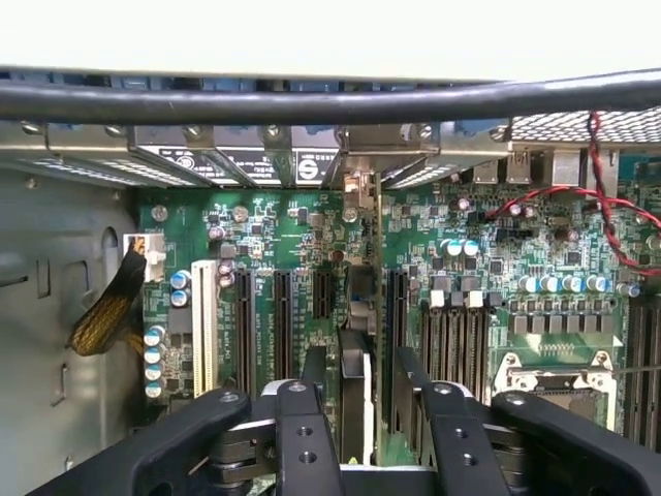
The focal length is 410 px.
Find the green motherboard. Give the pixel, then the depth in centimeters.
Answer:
(495, 249), 22.6 centimeters

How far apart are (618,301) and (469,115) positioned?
0.222 meters

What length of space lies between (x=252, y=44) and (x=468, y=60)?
0.115ft

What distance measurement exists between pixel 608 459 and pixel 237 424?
7.8 centimetres

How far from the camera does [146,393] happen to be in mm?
208

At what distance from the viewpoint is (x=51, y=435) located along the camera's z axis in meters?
0.151

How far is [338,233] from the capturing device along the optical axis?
220 millimetres

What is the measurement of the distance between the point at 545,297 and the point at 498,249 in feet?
0.130

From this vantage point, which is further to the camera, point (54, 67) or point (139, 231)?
point (139, 231)

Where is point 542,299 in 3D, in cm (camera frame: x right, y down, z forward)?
(12.1, 2.6, 23.0)

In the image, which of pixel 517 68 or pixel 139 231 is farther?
pixel 139 231

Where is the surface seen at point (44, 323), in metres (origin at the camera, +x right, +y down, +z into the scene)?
(-0.104, 0.026, 0.147)

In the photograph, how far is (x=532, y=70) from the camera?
0.067 meters

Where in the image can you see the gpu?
(353,340)

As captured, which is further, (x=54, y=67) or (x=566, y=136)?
(x=566, y=136)

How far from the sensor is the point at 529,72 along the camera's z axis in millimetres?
67

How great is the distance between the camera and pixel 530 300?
0.752 feet

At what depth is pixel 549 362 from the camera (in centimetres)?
23.2

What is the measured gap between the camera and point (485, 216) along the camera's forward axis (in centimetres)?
20.9
